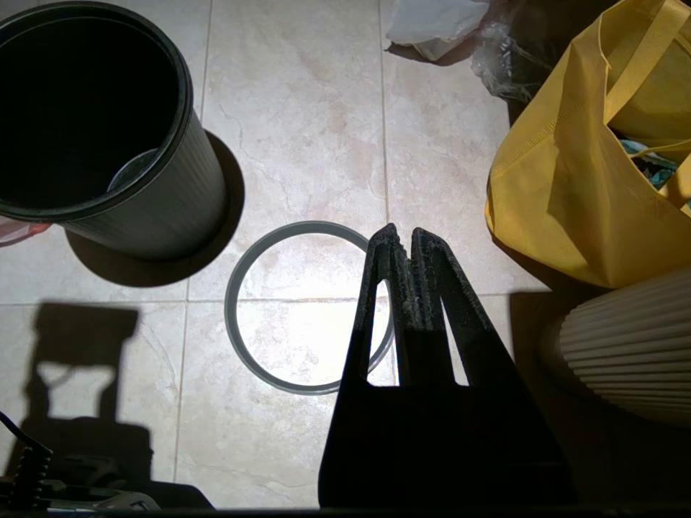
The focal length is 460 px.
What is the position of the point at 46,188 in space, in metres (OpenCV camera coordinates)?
(-0.391, -0.092, 0.628)

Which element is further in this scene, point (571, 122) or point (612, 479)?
point (612, 479)

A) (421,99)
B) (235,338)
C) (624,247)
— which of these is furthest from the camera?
(421,99)

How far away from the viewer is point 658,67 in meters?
0.452

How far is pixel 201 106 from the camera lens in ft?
2.602

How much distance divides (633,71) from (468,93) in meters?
0.342

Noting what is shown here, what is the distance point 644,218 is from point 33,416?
0.796m

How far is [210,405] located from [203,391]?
0.90 inches

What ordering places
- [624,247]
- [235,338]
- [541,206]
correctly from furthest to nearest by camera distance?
[235,338]
[541,206]
[624,247]

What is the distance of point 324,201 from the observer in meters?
0.739

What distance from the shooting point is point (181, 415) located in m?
0.660

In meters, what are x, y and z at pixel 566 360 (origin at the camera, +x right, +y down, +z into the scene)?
(0.280, 0.130, 0.576)

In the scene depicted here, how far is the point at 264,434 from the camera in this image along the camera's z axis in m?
0.648

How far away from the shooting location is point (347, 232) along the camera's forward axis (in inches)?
28.49

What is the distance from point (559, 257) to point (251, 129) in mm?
517

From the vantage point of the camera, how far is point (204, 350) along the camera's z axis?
0.684 metres

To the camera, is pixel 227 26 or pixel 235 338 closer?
pixel 235 338

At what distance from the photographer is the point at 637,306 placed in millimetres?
445

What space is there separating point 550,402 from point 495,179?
334 mm

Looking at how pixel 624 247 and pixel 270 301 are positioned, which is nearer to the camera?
pixel 624 247

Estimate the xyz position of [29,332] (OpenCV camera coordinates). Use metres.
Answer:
(-0.460, 0.108, 0.701)

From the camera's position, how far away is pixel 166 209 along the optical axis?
569mm

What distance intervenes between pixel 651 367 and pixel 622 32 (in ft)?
1.100
